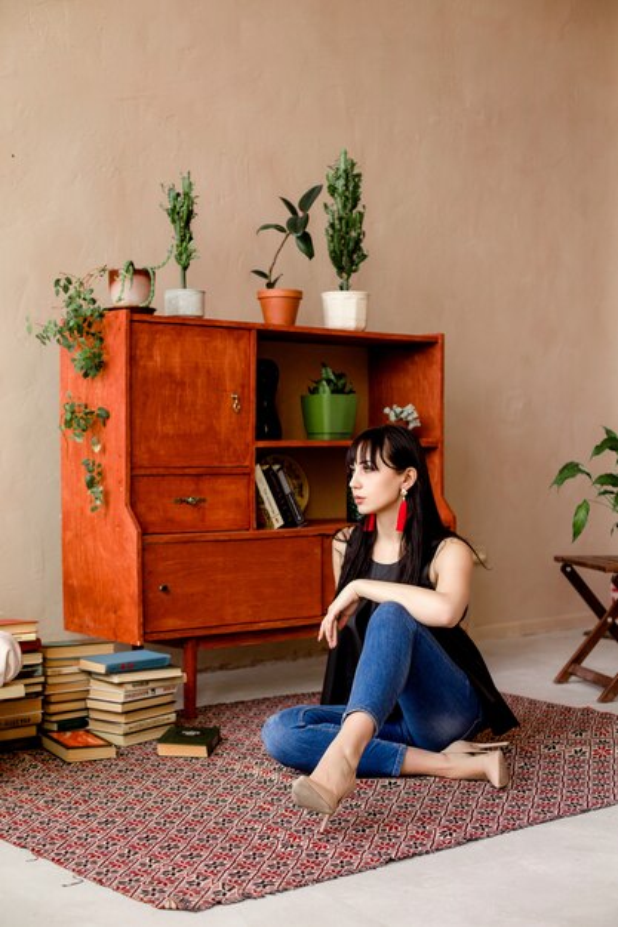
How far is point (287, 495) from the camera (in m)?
4.55
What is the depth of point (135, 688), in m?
3.73
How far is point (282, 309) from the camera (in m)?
4.58
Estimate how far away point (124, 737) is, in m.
3.74
